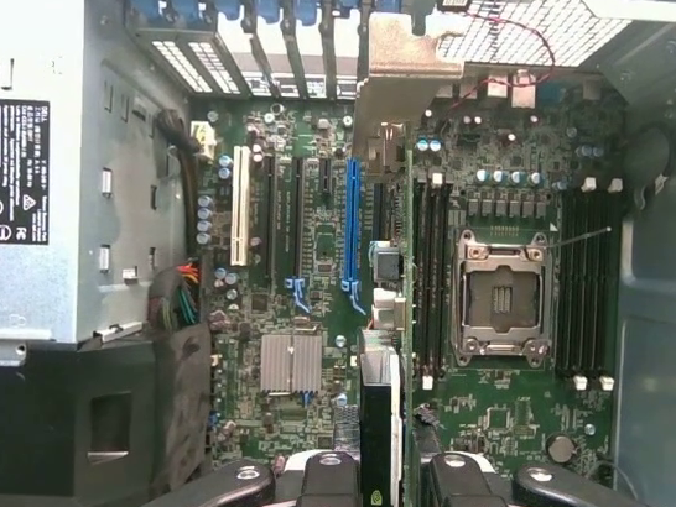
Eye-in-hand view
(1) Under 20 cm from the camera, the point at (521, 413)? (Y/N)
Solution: N.
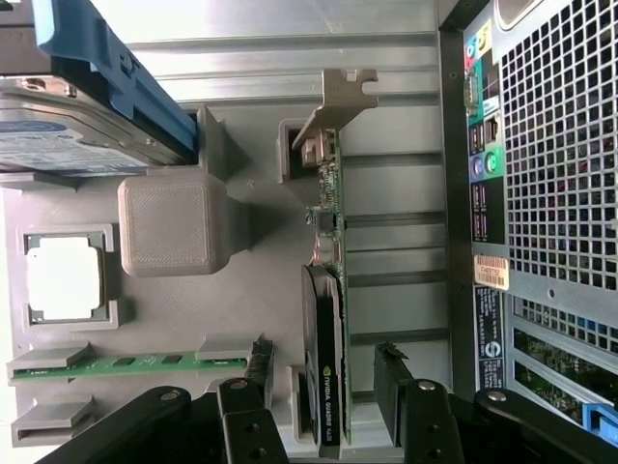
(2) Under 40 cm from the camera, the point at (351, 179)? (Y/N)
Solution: Y.
